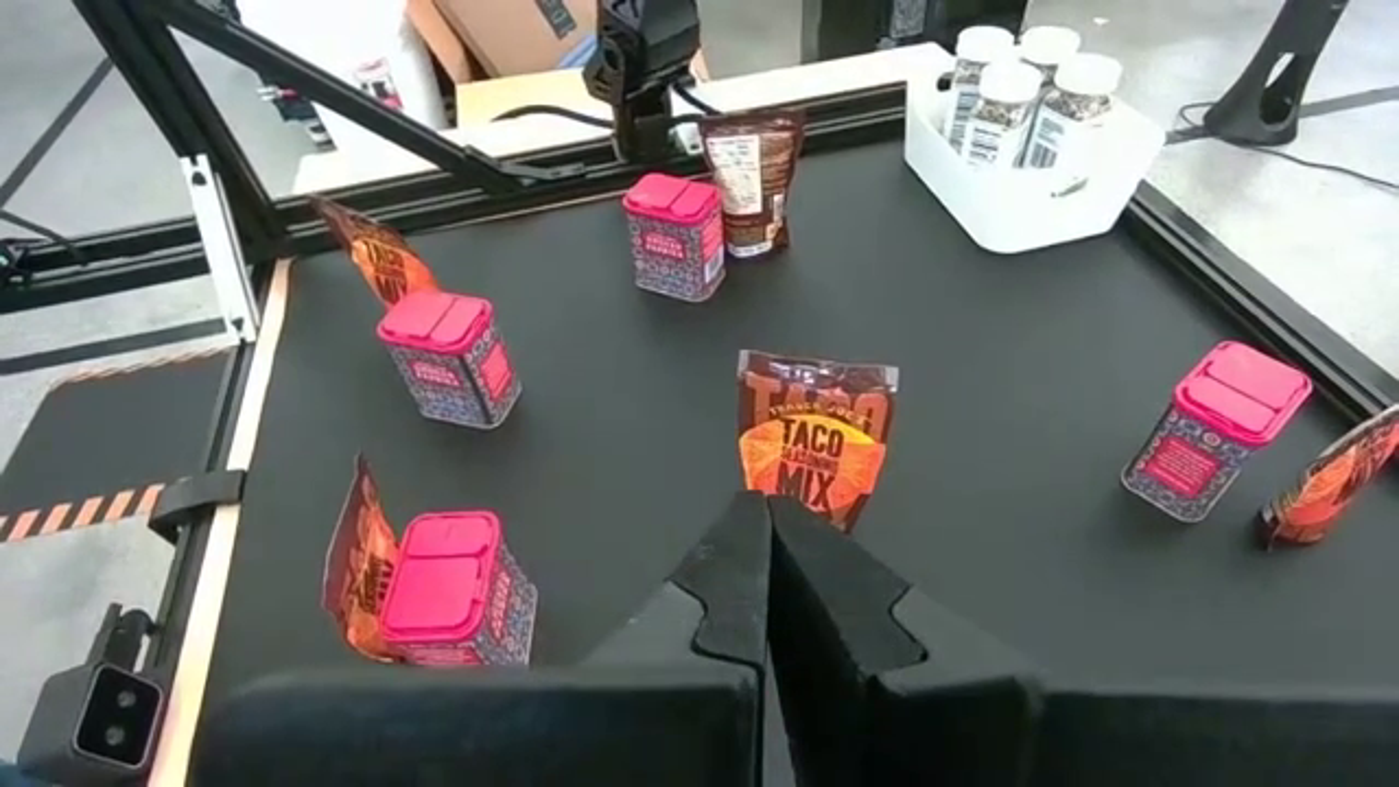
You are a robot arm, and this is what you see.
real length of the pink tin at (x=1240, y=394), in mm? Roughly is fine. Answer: About 100 mm.
